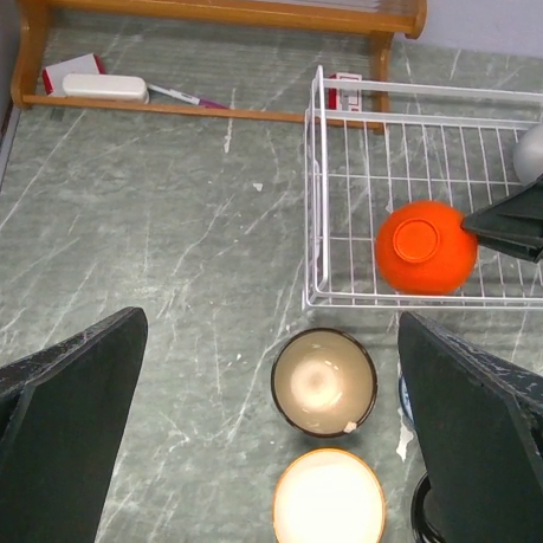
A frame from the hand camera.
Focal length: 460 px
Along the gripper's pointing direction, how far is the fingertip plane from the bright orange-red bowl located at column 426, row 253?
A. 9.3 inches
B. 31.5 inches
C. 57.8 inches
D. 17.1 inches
A
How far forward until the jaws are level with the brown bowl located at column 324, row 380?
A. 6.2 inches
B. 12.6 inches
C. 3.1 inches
A
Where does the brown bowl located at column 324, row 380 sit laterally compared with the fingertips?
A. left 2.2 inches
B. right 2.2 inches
B
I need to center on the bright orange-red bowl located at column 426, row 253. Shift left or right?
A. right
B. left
A
